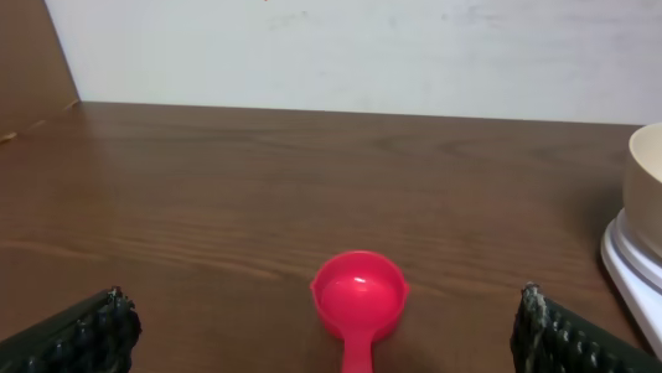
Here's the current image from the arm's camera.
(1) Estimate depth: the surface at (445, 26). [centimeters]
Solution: Depth: 52.9 centimeters.
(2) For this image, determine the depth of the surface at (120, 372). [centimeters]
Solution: 9.6 centimeters from the camera.
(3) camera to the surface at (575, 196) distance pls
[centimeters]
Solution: Roughly 41.7 centimeters.
